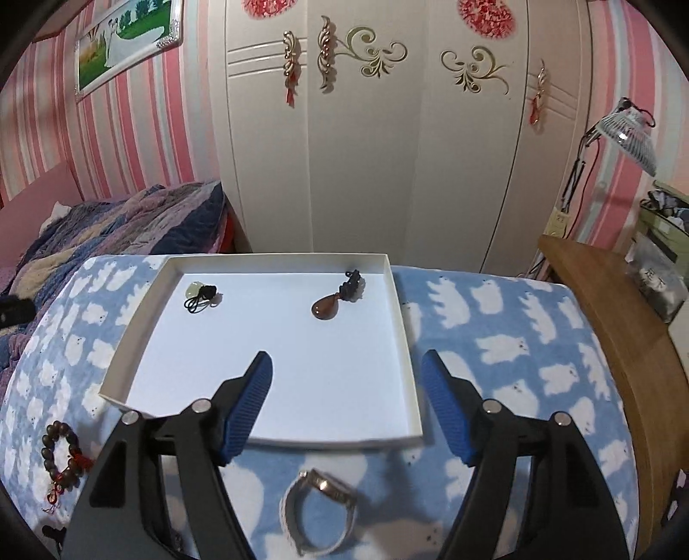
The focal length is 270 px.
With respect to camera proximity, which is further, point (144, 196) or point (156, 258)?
point (144, 196)

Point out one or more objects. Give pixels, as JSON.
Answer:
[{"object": "wristwatch", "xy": [321, 514]}, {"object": "bag", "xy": [657, 275]}]

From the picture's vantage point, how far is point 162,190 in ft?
3.745

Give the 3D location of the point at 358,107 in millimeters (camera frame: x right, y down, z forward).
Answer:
(46, -608, 774)

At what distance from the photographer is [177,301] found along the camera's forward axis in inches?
12.59

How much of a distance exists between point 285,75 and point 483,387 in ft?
3.315

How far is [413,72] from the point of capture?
2.194ft

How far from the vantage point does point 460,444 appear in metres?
0.067

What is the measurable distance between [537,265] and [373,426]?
1.079 meters

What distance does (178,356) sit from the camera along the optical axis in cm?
25.8

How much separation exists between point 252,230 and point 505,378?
1.130 m

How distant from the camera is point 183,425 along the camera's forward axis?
6.1 centimetres

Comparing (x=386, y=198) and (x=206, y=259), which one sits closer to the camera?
(x=206, y=259)

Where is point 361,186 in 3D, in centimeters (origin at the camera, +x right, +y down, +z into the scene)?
(6.1, -37.4, 97.8)

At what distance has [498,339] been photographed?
282 millimetres

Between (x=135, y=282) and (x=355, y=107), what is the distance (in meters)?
0.841

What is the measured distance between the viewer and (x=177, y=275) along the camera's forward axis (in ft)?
1.155

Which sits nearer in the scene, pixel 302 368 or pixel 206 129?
pixel 302 368
